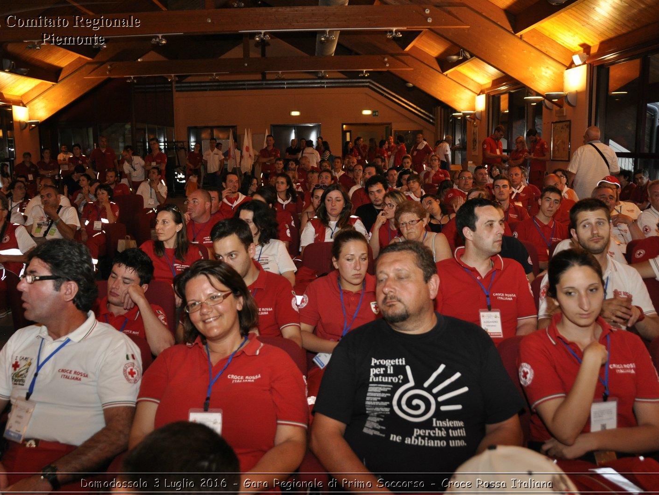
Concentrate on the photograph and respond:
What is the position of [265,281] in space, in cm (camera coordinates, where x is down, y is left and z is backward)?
(20, 37, -321)

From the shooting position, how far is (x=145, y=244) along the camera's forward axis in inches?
169

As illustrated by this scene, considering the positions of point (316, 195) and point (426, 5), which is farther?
point (426, 5)

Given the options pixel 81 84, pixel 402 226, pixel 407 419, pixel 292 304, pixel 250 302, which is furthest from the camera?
pixel 81 84

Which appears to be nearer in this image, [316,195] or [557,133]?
[316,195]

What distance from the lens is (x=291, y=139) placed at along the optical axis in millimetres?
21644

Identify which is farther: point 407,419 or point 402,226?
point 402,226

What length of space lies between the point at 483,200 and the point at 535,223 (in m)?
2.01

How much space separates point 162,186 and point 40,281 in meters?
8.27

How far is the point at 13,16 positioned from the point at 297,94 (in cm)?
1181

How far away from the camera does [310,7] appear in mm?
9963

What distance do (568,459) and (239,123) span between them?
20.2 meters

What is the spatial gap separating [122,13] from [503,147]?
1043 cm

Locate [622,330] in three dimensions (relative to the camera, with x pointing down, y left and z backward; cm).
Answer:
(32, -113, -216)

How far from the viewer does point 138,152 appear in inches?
691

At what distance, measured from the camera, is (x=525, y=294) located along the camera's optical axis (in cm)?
305

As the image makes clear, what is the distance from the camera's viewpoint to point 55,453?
2007mm

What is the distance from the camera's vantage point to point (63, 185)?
1364 cm

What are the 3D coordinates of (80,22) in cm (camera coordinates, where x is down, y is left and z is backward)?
(-407, 451, -993)

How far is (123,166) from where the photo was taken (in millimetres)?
13840

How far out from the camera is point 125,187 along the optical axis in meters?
9.00

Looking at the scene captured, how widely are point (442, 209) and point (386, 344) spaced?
4.08 metres

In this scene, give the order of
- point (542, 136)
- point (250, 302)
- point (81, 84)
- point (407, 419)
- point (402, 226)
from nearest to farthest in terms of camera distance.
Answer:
1. point (407, 419)
2. point (250, 302)
3. point (402, 226)
4. point (542, 136)
5. point (81, 84)
